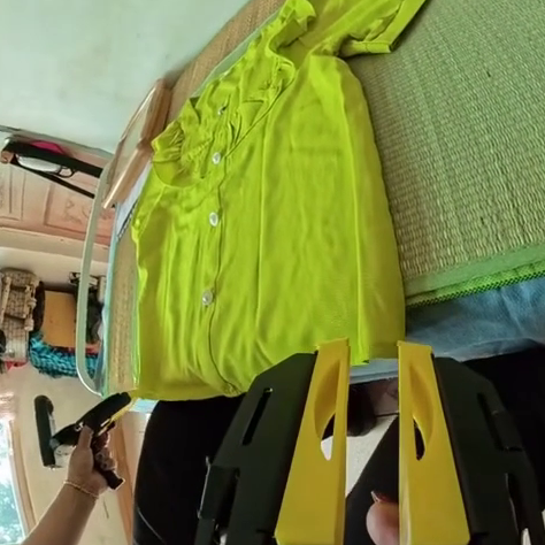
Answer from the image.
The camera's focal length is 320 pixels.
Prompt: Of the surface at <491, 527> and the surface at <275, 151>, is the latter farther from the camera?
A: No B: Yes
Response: B

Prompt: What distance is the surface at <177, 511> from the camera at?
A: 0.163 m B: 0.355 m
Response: B

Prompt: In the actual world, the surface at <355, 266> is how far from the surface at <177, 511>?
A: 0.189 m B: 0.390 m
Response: B

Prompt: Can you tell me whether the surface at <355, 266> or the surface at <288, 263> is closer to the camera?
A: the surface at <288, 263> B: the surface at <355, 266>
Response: B

